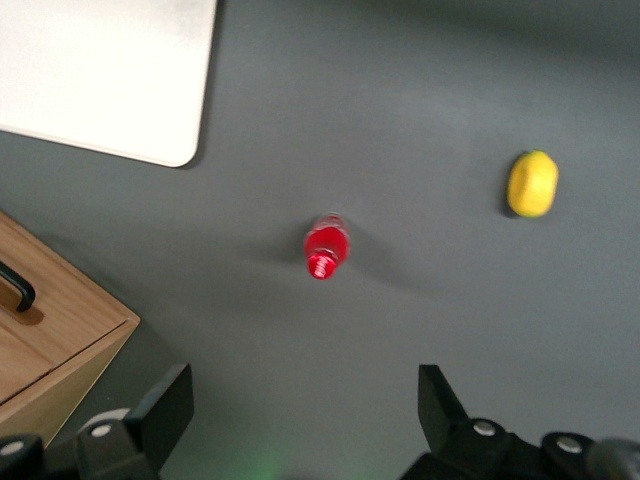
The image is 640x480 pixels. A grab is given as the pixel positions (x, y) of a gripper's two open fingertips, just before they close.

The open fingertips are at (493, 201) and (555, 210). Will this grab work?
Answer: Yes

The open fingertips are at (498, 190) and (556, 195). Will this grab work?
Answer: Yes

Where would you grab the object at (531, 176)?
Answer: [[510, 214], [555, 158]]

